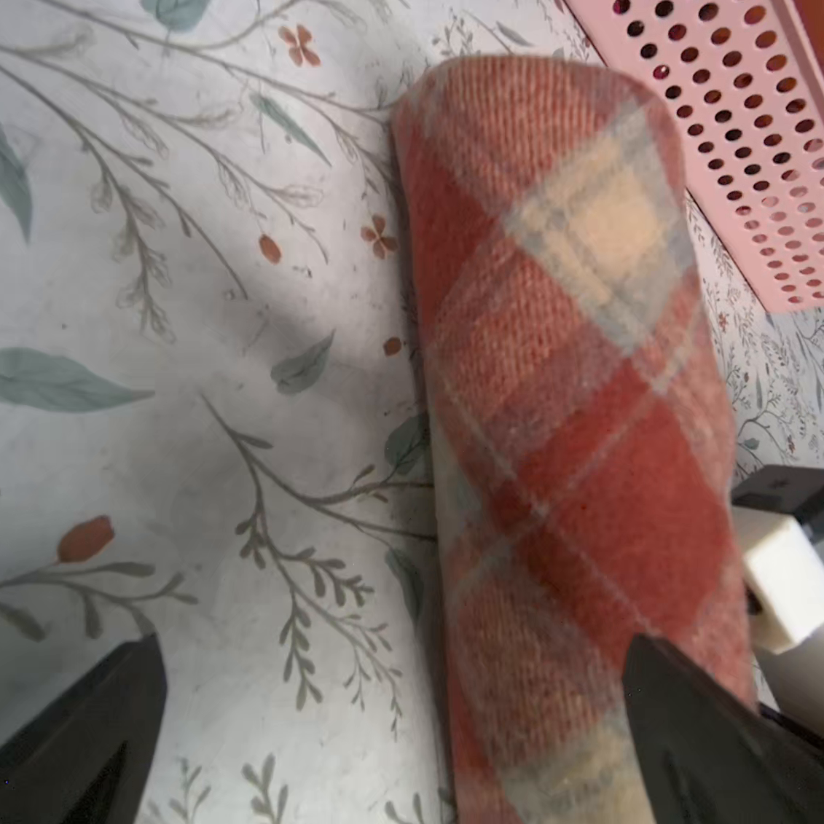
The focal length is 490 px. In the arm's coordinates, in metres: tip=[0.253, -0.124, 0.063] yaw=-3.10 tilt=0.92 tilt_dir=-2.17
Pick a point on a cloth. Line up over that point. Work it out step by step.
Cloth: at (575, 385)
Going straight down, the gripper lands at: (281, 621)
Error right in the picture ≈ 0.043 m
Error up in the picture ≈ 0.054 m
Picture right, in the arm's axes = (cos(yaw), sin(yaw)) = (cos(-3.10), sin(-3.10)) = (-0.999, -0.042)
Picture up, in the arm's axes = (-sin(yaw), cos(yaw)) = (0.042, -0.999)
Move = error right × picture right + error up × picture up = 0.043 × (-0.999, -0.042) + 0.054 × (0.042, -0.999) = (-0.041, -0.056) m
Target = tip + move = (0.253, -0.124) + (-0.041, -0.056) = (0.212, -0.180) m
Length of the move = √((-0.041)² + (-0.056)²) = 0.069 m
Already lined up (within 0.02 m)? 0.069 ≥ 0.02, so no
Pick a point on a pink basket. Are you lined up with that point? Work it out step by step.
Pink basket: at (687, 18)
Going straight down, the gripper lands at: (281, 621)
Error right in the picture ≈ 0.187 m
Error up in the picture ≈ 0.256 m
Picture right, in the arm's axes = (cos(yaw), sin(yaw)) = (cos(-3.10), sin(-3.10)) = (-0.999, -0.042)
Picture up, in the arm's axes = (-sin(yaw), cos(yaw)) = (0.042, -0.999)
Move = error right × picture right + error up × picture up = 0.187 × (-0.999, -0.042) + 0.256 × (0.042, -0.999) = (-0.176, -0.264) m
Target = tip + move = (0.253, -0.124) + (-0.176, -0.264) = (0.077, -0.388) m
Length of the move = √((-0.176)² + (-0.264)²) = 0.317 m
Lined up (within 0.02 m)? 0.317 ≥ 0.02, so no
